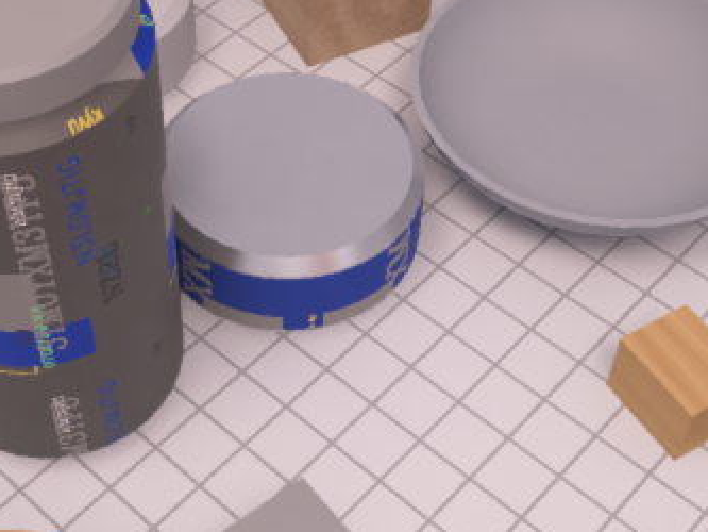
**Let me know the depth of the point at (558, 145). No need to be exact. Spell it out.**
forty-seven centimetres

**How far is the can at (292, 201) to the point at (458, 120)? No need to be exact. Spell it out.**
nine centimetres

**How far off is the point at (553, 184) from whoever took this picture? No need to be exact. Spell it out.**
forty-six centimetres

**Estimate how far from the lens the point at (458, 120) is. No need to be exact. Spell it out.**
forty-seven centimetres

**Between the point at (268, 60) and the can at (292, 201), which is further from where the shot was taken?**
the point at (268, 60)

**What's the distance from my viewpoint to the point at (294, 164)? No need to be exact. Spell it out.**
forty-two centimetres

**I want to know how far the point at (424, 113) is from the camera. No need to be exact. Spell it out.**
forty-four centimetres

